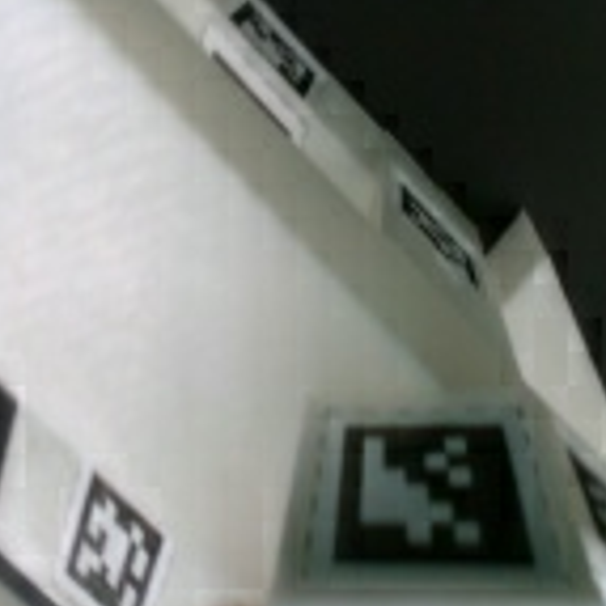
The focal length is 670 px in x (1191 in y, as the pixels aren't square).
How far back from the lens is the spot at pixel (x=14, y=447), in centimeters? Round it.
about 18 cm
Compute the norm of the vector from the spot at pixel (x=451, y=366) to the spot at pixel (x=243, y=319). Answer in centimeters. Round it.
about 3 cm
What depth does the camera see the spot at pixel (x=514, y=10) at, in centimeters? Round it.
about 17 cm
Along the viewing direction, how far away is the spot at pixel (x=353, y=91), in centimeters? Round it.
about 18 cm
Estimate the distance from the camera to the spot at pixel (x=243, y=319). Answer in centimeters. Round it.
about 9 cm
How far off is the spot at pixel (x=451, y=366) from whoever took this picture, in centimeters? Round it.
about 9 cm
which one is more distant the spot at pixel (x=391, y=133) or the spot at pixel (x=286, y=201)
the spot at pixel (x=391, y=133)
